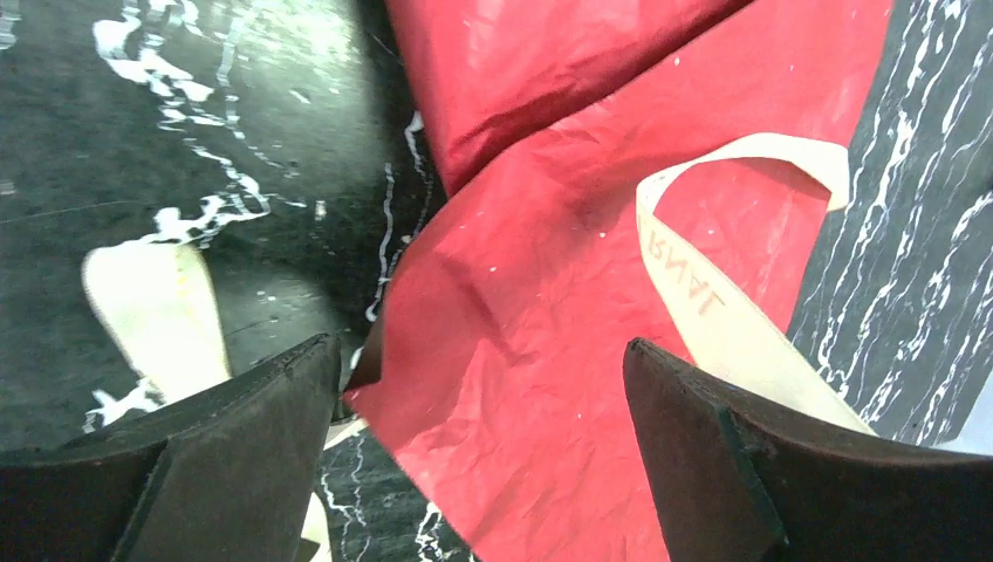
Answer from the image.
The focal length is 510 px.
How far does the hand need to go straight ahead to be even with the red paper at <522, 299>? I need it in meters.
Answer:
That'd be 0.029 m.
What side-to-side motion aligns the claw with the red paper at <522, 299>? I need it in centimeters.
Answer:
Roughly 1.5 cm right for the red paper at <522, 299>.
